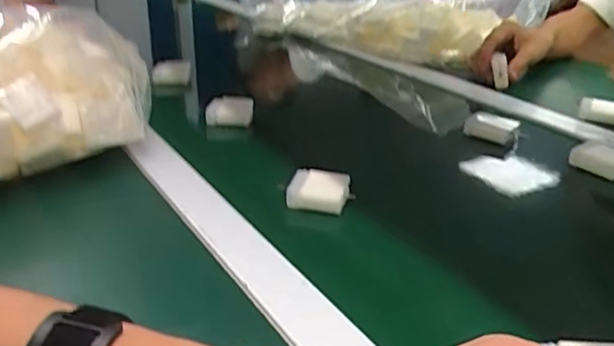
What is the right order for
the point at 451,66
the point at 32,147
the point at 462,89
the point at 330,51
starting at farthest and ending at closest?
the point at 330,51
the point at 451,66
the point at 462,89
the point at 32,147

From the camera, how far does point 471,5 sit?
905 mm

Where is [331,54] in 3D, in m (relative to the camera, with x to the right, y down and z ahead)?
(0.045, -0.212, 1.031)

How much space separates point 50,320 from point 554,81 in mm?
864

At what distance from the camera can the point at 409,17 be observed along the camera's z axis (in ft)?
3.11

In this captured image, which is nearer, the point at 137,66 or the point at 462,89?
the point at 137,66

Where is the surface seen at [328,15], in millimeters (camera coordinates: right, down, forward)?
(39, -282, 1033)

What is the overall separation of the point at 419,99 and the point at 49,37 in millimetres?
569

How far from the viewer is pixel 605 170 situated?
55.6 cm

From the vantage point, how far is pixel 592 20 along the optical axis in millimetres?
963

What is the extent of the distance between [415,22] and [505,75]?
0.762ft

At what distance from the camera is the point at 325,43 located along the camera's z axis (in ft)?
3.27

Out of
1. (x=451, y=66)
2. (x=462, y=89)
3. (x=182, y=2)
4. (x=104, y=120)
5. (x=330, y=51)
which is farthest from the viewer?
(x=182, y=2)

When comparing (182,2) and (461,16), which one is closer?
(461,16)

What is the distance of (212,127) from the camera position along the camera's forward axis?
0.67m

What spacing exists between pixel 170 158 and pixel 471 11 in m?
0.57

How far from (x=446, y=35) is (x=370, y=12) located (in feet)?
0.46

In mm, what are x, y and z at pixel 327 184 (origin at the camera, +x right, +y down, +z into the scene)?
(18, 10, 492)

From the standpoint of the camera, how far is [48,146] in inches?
19.39

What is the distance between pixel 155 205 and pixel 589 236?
672mm

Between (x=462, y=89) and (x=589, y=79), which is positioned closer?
(x=462, y=89)

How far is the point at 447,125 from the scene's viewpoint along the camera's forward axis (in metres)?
0.99

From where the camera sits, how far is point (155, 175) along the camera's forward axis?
1.823ft
